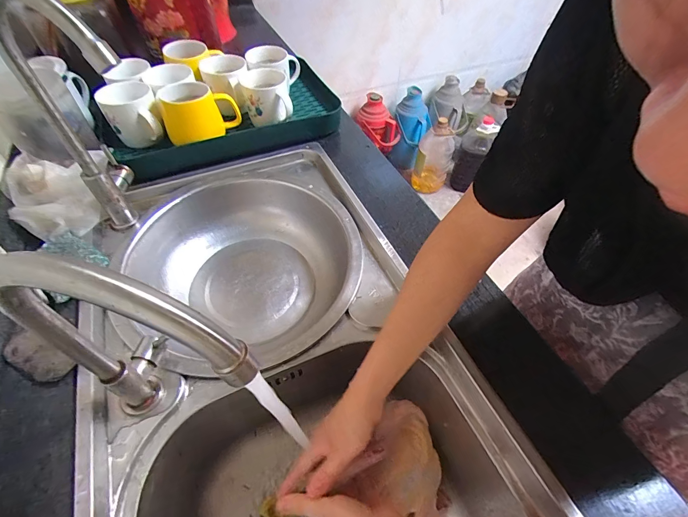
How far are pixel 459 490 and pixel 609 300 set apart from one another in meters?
0.31

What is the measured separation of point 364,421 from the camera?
0.35m

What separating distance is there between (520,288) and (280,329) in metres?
0.40

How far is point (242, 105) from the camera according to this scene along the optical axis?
2.098 ft

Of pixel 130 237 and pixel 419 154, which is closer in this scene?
pixel 130 237

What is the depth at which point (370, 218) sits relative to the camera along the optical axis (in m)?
0.51

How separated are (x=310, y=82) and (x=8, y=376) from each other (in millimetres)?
679

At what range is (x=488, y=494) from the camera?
0.42 metres

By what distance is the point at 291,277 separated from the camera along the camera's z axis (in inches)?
22.25

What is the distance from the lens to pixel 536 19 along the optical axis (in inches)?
62.35

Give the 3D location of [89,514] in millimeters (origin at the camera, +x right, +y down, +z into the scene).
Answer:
(-217, 218, 291)

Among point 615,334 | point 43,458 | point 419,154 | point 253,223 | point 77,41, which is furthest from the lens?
point 419,154

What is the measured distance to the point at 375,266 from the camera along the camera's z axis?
479 millimetres

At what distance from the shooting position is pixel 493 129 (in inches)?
56.22

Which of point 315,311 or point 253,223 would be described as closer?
point 315,311

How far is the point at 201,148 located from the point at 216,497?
1.682 feet

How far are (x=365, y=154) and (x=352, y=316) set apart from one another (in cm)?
34.0

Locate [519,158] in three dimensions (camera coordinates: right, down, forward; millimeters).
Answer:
(141, -80, 273)

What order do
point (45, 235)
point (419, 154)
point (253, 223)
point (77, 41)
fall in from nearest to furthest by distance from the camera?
point (77, 41)
point (45, 235)
point (253, 223)
point (419, 154)

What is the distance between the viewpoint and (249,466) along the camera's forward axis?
1.559ft

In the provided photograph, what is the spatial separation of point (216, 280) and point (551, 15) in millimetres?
1960

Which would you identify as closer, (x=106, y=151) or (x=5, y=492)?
(x=5, y=492)

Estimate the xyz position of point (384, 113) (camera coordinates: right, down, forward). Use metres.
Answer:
(0.179, -0.642, 1.497)
